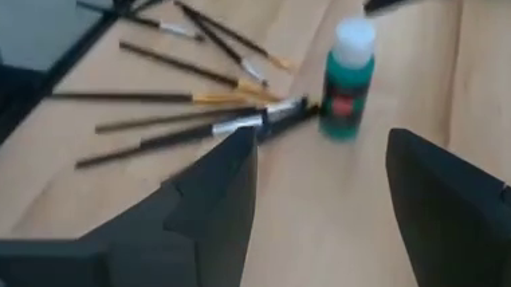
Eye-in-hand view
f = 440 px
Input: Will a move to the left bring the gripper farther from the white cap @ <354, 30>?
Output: yes
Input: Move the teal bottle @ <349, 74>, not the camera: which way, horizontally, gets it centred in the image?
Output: left
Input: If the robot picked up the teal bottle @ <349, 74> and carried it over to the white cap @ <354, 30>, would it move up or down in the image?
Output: up
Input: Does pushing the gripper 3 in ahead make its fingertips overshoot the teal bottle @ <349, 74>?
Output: no
